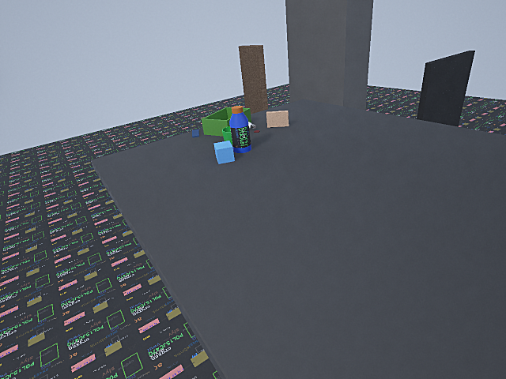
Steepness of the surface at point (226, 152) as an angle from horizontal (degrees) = 89
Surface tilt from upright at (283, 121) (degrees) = 0
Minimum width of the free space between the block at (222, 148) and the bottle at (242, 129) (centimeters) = 1.5
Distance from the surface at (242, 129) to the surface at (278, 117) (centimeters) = 22.7
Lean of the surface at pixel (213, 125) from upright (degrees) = 0
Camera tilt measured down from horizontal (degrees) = 29
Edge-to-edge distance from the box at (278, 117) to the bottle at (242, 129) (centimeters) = 16.9
